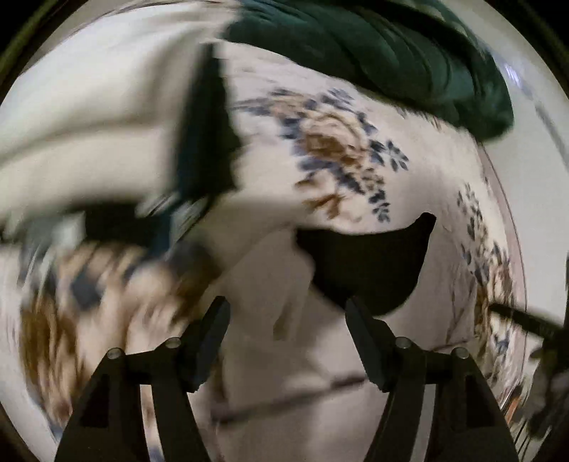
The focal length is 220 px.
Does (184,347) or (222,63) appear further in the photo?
(222,63)

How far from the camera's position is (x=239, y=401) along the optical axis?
0.424 ft

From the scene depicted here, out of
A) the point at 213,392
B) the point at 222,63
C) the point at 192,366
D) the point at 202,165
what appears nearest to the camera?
the point at 192,366

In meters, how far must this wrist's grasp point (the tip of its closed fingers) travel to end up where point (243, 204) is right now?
0.085

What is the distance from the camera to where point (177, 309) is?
0.457 ft

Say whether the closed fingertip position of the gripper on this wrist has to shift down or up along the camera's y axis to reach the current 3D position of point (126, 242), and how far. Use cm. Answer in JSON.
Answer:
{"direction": "up", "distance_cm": 3.2}

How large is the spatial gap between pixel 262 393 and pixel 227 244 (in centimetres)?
12.2

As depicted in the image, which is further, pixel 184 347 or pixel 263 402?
pixel 263 402

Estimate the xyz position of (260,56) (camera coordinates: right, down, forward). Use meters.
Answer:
(-0.036, -0.267, 0.233)

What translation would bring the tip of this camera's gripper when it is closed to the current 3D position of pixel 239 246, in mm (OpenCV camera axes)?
(-35, -29, 36)

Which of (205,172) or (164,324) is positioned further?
(205,172)

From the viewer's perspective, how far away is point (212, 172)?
17.2 centimetres

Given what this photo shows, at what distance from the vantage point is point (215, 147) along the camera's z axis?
0.178 m

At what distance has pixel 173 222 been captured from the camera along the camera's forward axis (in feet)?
0.481

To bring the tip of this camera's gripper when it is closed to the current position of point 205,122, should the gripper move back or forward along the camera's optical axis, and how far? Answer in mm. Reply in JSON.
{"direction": "forward", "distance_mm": 39}

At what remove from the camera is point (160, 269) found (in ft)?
0.465

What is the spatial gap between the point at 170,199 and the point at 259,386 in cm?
15.3

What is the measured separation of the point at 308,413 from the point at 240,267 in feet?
0.456

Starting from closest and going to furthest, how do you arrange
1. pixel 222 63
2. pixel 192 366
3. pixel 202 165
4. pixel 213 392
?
pixel 192 366 < pixel 213 392 < pixel 202 165 < pixel 222 63

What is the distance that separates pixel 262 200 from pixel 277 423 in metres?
0.191

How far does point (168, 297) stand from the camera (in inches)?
5.46

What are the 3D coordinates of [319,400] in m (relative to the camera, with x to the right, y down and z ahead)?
(0.029, 0.137, 0.145)

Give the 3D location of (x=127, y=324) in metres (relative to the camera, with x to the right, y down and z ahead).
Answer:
(-0.118, 0.064, 0.122)

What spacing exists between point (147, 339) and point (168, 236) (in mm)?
80

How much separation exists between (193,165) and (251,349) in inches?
5.77

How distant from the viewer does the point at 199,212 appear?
16.3cm

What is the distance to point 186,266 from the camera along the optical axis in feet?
0.492
